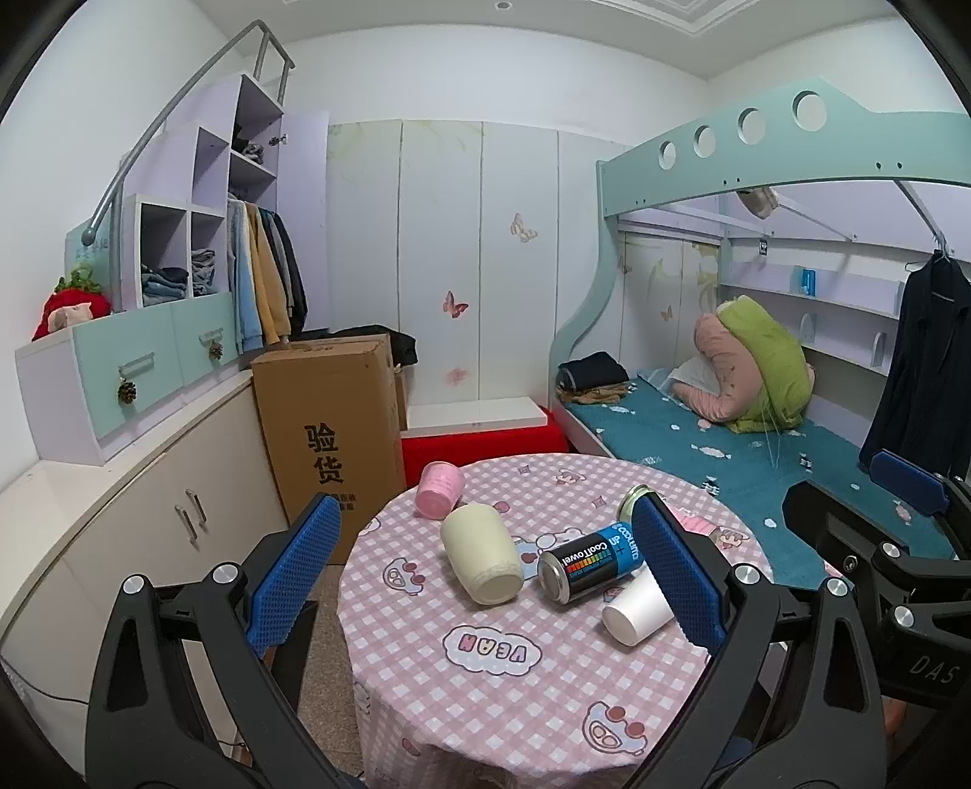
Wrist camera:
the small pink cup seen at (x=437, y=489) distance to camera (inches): 19.9
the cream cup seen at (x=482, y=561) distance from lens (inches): 13.8
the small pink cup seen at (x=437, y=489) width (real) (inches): 2.6
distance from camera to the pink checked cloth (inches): 10.3
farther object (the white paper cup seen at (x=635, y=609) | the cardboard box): cardboard box
